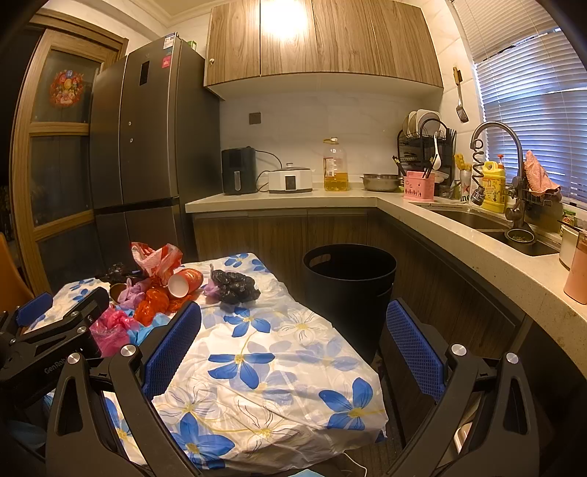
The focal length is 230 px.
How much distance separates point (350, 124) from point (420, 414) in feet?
5.420

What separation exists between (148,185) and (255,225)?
601mm

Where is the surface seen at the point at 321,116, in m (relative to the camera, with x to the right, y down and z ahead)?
(0.207, -0.874, 1.433)

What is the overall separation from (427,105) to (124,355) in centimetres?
188.1

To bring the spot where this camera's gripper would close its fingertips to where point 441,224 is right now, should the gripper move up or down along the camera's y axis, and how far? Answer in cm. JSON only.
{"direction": "up", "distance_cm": 7.5}

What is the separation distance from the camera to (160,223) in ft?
3.334

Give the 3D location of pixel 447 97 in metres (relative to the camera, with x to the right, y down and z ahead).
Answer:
(0.979, -0.899, 0.962)

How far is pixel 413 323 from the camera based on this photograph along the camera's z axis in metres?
0.090

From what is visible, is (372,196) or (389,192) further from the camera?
(389,192)

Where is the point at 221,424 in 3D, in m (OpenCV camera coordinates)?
(-0.095, 0.246, 0.217)

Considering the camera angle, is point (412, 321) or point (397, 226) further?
point (397, 226)

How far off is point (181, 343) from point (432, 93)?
1808 mm

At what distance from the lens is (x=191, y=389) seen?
0.259 meters

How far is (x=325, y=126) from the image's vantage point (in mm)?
1451

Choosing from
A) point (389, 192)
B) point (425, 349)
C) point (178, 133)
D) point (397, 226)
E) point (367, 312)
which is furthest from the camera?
point (389, 192)

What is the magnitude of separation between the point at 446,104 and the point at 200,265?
162.7cm

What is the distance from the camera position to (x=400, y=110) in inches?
53.15

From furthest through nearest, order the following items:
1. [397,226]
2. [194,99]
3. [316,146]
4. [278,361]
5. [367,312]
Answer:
[316,146] → [194,99] → [397,226] → [367,312] → [278,361]

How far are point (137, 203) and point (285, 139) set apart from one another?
1060mm

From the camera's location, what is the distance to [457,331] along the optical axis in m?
0.377

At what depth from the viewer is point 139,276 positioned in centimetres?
45.1

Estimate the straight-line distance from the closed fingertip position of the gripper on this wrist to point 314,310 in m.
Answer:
0.374

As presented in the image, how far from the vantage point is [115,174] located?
0.954 m

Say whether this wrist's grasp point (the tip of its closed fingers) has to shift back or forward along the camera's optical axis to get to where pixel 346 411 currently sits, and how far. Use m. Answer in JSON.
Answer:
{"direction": "forward", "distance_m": 0.110}

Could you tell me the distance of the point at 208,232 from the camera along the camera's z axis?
3.779ft

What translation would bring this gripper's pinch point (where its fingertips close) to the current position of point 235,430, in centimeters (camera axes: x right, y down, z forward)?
(-7.5, 21.4, 8.5)

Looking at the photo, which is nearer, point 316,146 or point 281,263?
point 281,263
